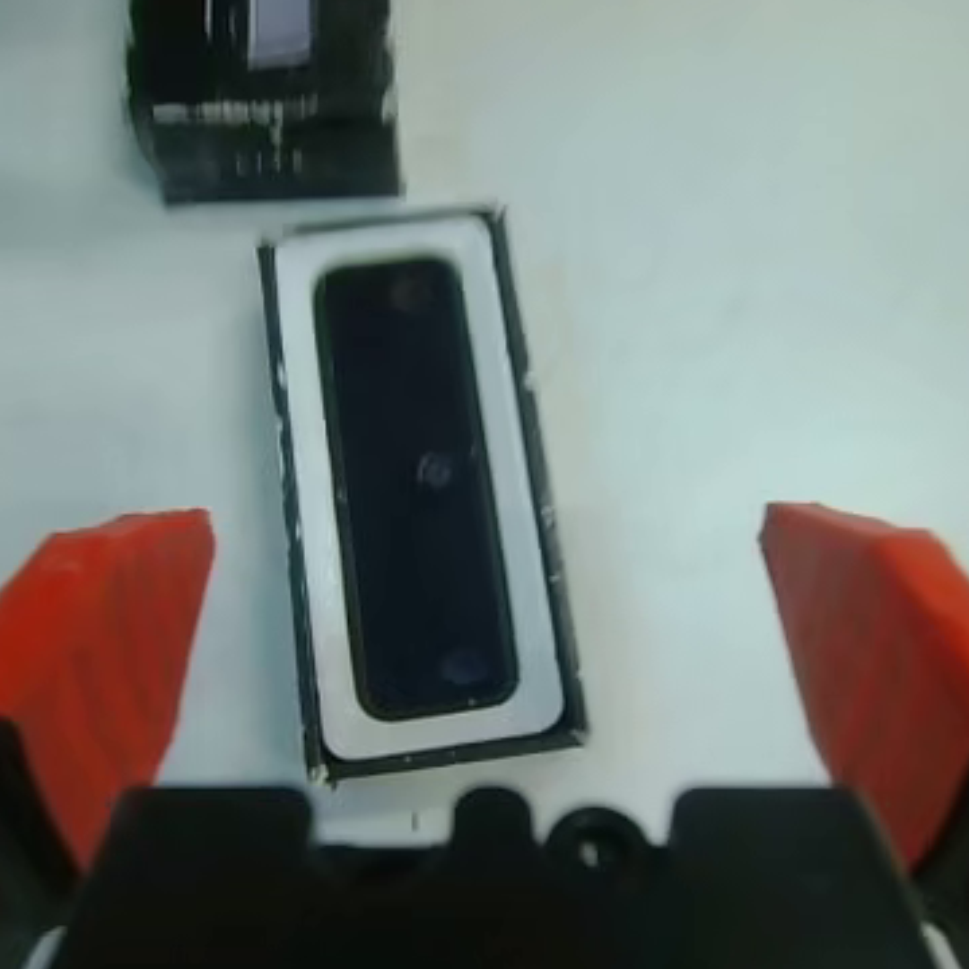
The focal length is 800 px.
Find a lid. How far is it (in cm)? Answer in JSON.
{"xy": [262, 52], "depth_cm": 15.6}
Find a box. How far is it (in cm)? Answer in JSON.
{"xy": [300, 523], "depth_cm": 14.4}
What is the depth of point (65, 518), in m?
0.161
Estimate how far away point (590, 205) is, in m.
0.180
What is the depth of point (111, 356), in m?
0.169
